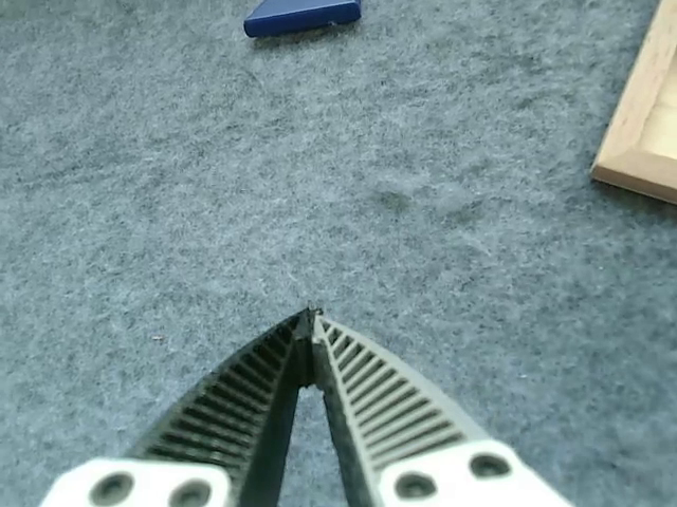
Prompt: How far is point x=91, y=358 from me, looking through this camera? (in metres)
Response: The camera is separated from point x=91, y=358 by 0.178 metres.

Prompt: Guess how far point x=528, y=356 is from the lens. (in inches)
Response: In this image, the depth of point x=528, y=356 is roughly 5.6 inches.

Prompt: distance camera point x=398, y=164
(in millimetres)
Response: The z-distance from the camera to point x=398, y=164 is 170 millimetres.

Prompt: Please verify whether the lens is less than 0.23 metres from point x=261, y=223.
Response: Yes

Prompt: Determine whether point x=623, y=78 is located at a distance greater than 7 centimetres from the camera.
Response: Yes

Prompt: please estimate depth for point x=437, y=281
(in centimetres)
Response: In camera coordinates, point x=437, y=281 has a depth of 15.5 centimetres.

